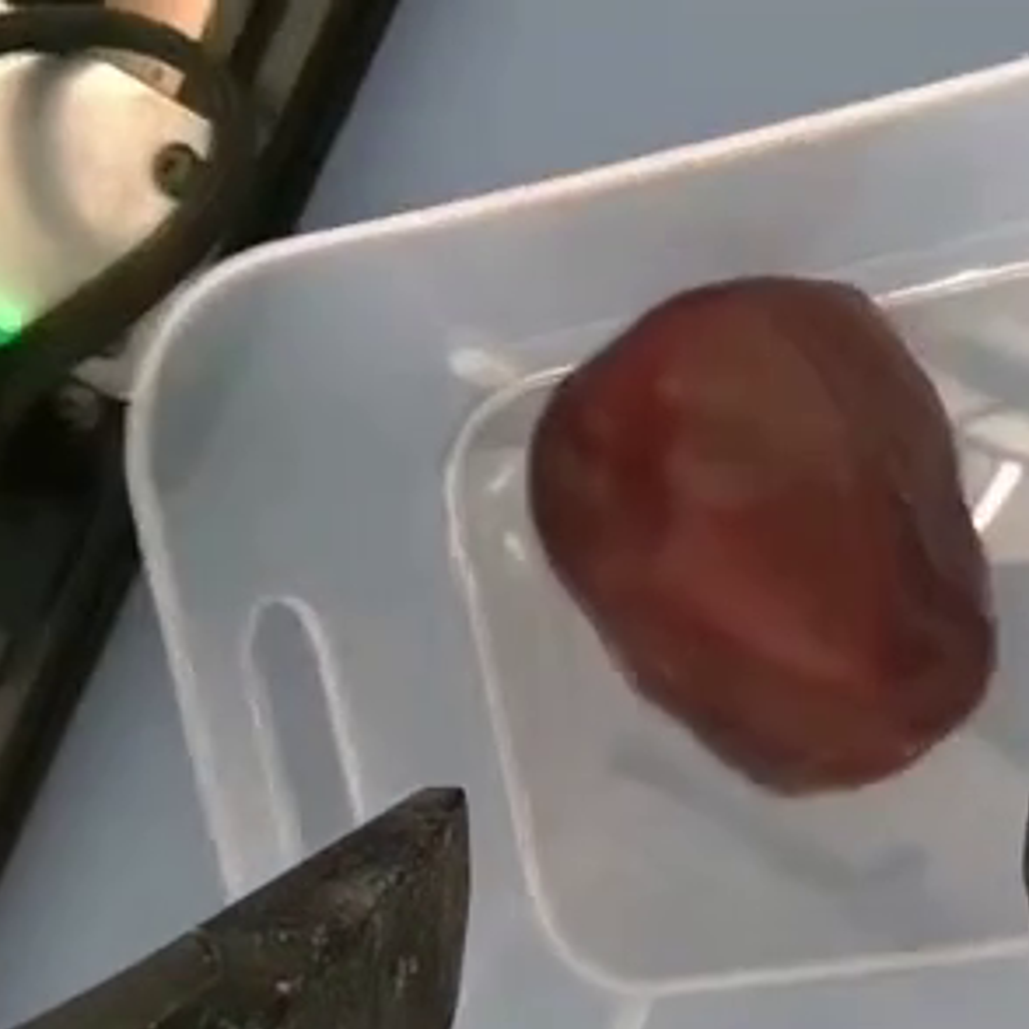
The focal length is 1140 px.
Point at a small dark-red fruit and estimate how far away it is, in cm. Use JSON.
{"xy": [768, 533], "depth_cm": 13.6}
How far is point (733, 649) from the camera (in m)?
0.14
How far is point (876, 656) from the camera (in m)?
0.14
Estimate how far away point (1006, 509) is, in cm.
19.0
